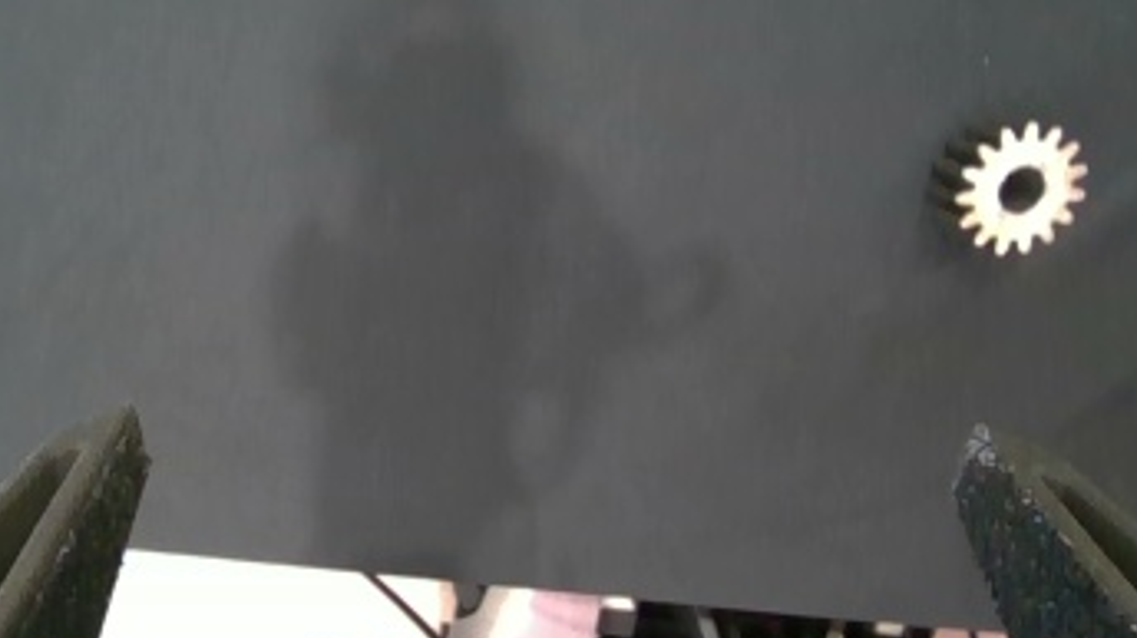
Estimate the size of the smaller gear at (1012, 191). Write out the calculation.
Physical size ≈ 4.4 cm
Opposite edges: (943, 206), (1082, 177)
Apparent size = √((1082 − 943)² + (206 − 177)²) = 142 px
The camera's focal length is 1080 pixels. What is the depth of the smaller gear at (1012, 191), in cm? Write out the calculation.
Depth = focal length × physical size ÷ apparent size = 1080 × 4.4 ÷ 142 = 33.5 cm
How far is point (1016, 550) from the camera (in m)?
0.111
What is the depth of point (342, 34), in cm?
35.1
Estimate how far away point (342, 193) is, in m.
0.371
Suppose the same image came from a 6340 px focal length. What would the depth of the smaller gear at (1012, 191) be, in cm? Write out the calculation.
Depth = focal length × physical size ÷ apparent size = 6340 × 4.4 ÷ 142 = 196.5 cm
